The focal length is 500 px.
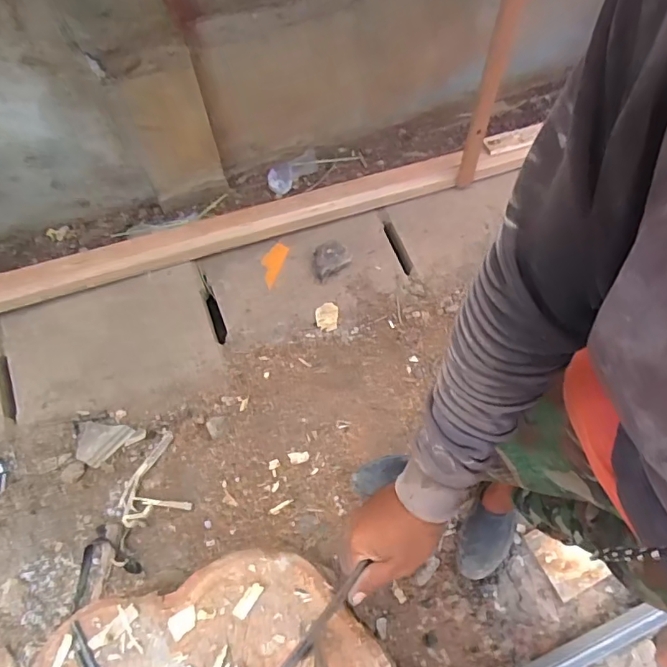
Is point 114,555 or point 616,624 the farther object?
point 114,555

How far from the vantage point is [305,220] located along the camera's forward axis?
1.59 m

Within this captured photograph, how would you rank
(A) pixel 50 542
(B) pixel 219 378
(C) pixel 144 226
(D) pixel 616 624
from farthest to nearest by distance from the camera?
(C) pixel 144 226
(B) pixel 219 378
(A) pixel 50 542
(D) pixel 616 624

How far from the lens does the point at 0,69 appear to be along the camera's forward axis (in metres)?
1.16

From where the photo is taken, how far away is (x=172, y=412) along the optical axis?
54.95 inches

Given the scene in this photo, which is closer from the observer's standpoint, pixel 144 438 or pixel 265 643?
pixel 265 643

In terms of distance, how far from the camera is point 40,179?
4.788 feet

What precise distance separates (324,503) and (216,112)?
111.7 centimetres

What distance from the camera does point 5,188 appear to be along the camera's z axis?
1452 millimetres

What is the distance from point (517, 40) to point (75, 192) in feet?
4.52

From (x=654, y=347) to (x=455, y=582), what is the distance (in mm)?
1058

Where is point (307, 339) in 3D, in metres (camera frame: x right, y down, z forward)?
(-0.078, 0.019, 1.500)

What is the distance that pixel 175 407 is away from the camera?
143.8 cm

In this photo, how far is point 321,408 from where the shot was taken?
4.415ft

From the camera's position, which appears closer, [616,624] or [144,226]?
[616,624]

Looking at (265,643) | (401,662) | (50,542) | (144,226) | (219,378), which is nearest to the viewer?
(265,643)

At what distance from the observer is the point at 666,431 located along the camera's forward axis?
28.4 centimetres

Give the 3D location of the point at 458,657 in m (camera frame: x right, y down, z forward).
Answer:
(0.279, 0.722, 1.077)

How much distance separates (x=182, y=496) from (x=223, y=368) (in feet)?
1.23

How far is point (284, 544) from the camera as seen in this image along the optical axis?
121.2cm

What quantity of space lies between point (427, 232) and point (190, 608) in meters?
1.30

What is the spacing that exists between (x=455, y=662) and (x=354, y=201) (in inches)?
51.25

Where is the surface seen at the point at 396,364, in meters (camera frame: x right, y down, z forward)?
(0.181, 0.091, 1.424)
